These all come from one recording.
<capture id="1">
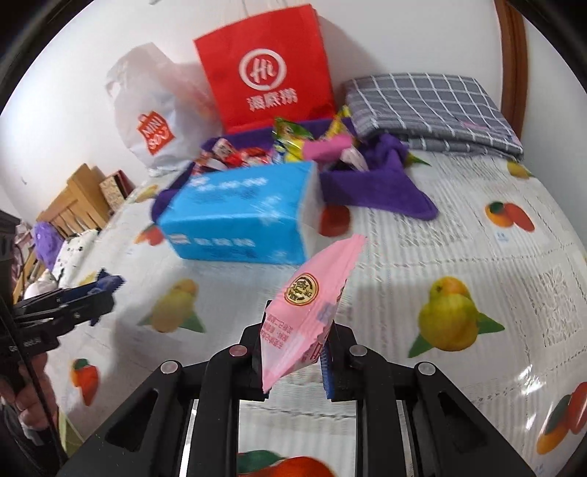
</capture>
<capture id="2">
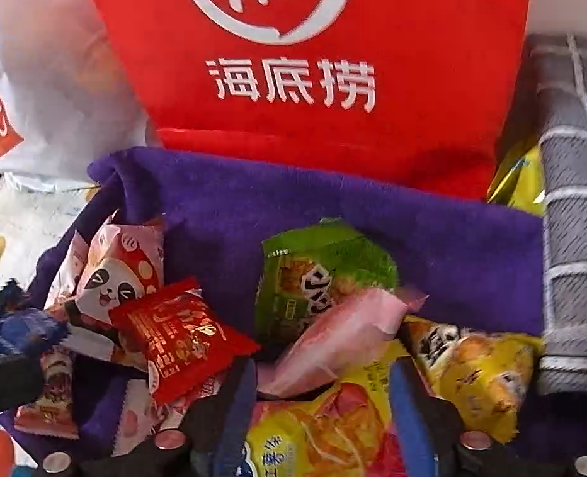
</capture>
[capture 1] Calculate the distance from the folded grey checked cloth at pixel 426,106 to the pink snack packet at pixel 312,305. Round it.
43 cm
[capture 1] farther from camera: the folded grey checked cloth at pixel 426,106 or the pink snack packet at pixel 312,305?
the folded grey checked cloth
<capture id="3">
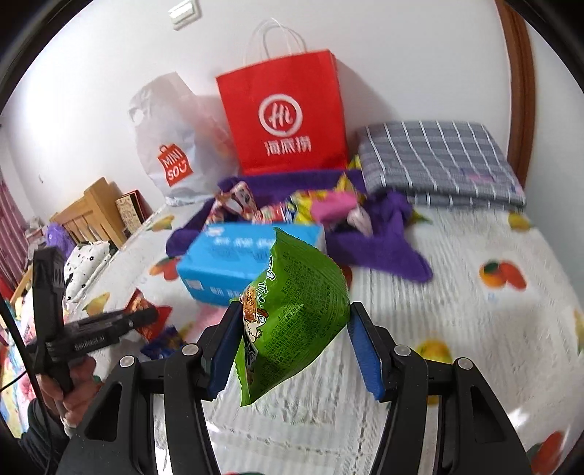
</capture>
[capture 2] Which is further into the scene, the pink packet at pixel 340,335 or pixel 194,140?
pixel 194,140
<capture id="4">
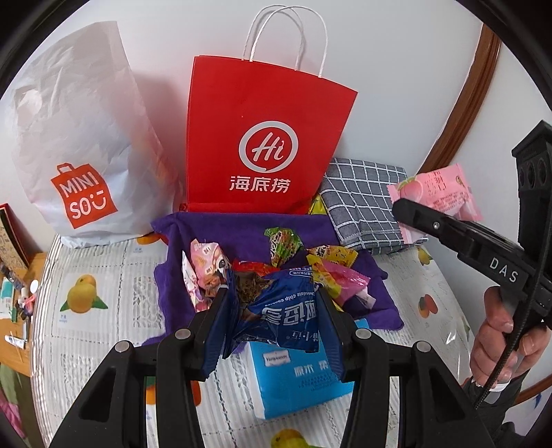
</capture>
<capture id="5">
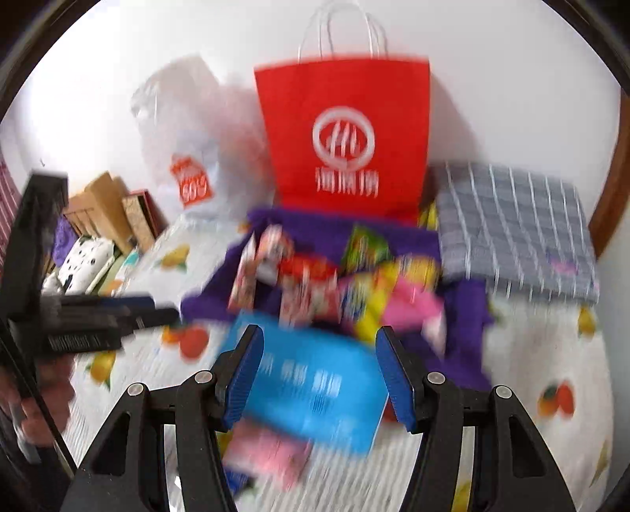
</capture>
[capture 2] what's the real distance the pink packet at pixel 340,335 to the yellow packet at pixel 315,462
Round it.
5 cm
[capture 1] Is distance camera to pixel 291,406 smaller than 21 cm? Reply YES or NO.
YES
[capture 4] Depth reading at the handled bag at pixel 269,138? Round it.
26 cm
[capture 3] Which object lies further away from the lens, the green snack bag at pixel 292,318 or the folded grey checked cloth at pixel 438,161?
the folded grey checked cloth
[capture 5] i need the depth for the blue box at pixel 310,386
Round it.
17 cm
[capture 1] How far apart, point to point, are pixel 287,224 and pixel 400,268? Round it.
10 cm
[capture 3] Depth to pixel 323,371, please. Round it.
17 cm
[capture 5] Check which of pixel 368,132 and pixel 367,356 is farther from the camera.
pixel 368,132
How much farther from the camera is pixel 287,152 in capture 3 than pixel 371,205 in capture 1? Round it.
19 cm
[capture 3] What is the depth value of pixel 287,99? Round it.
35 cm
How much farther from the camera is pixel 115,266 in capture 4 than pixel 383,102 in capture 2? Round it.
8 cm
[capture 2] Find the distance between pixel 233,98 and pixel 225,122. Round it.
2 cm
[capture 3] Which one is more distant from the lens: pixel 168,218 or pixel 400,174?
pixel 168,218
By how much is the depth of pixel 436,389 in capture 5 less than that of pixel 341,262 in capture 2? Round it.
11 cm
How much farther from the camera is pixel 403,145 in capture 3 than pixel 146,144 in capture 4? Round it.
16 cm
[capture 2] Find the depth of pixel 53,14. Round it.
20 cm
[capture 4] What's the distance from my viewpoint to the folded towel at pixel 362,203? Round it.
43 cm
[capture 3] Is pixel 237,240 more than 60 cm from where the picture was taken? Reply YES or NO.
NO
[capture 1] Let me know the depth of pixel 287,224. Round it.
17 cm
